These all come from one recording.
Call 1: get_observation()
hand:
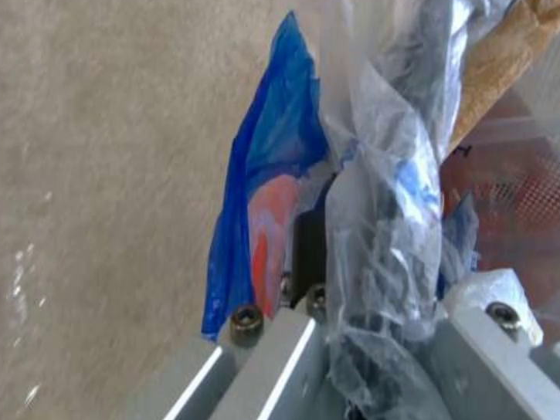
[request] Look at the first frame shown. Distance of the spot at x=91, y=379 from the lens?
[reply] 396 millimetres
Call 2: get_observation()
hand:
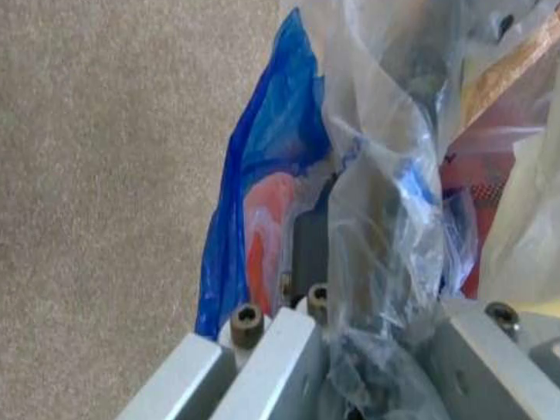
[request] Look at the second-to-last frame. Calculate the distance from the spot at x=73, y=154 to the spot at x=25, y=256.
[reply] 91 millimetres
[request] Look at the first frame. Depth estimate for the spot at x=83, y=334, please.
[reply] 403 millimetres
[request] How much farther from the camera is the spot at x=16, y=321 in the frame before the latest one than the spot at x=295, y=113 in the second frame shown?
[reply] 237 millimetres
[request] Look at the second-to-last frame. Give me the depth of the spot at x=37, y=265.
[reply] 398 millimetres
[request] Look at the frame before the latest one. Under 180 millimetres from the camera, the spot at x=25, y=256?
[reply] No
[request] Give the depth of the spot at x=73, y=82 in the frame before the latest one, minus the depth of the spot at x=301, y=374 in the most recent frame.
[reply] 352 millimetres
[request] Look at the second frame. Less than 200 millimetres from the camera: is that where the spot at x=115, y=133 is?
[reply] No
